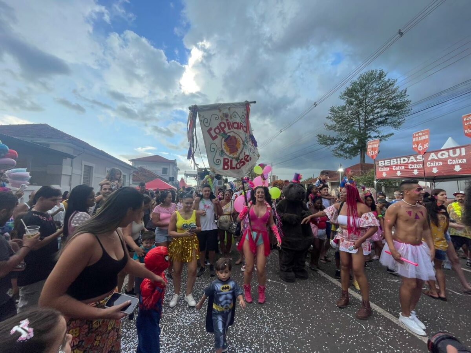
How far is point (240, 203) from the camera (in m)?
4.168
